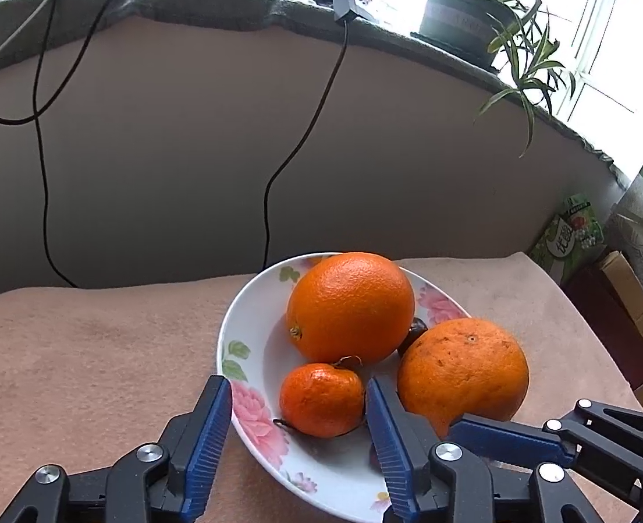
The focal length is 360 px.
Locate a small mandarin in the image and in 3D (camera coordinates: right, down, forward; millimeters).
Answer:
[321,400], at (0, 61, 150)

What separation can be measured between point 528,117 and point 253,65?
267mm

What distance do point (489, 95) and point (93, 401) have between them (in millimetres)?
528

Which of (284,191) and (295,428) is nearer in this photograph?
(295,428)

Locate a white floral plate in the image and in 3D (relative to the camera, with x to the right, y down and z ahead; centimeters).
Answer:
[257,421], at (-2.8, 7.1, 14.6)

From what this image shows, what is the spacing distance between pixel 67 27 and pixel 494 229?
0.693 meters

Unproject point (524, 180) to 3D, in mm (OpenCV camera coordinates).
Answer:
(369, -153, 565)

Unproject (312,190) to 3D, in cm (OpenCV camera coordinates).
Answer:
(-0.9, -7.9, 39.5)

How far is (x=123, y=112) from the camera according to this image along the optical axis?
0.251 metres

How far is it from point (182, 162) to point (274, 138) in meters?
0.092

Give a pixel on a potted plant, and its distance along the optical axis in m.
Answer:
(469, 16), 0.377 m

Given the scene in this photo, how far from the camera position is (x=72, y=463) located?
0.117 meters

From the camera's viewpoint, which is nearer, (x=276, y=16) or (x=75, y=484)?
(x=75, y=484)

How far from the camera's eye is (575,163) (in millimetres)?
601

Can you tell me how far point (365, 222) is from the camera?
0.467 metres

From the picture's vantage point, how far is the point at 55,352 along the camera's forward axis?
6.14 inches

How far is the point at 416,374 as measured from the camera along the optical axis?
0.168 meters

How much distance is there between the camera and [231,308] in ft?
0.600

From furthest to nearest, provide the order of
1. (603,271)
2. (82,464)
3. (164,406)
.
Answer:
(603,271) > (164,406) > (82,464)

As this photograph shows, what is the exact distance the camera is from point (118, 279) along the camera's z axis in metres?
0.354
